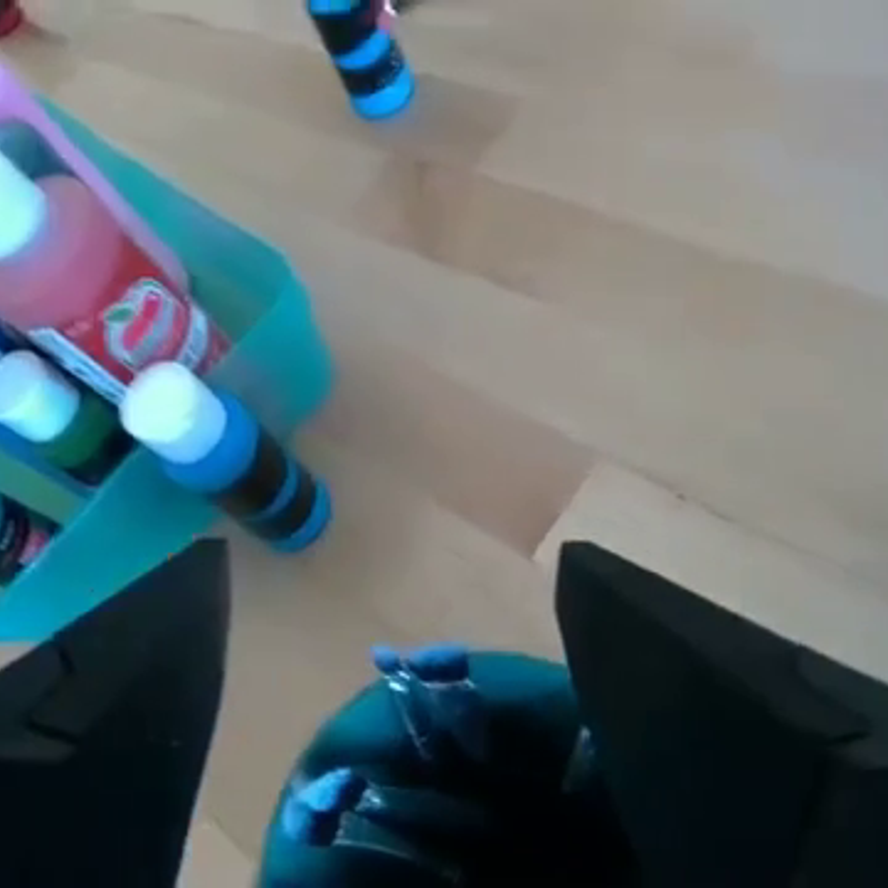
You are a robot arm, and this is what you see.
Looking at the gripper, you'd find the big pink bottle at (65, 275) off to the left in this shot.
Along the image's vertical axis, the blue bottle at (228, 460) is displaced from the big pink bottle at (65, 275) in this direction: down.
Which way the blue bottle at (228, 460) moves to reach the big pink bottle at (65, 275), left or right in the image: left.
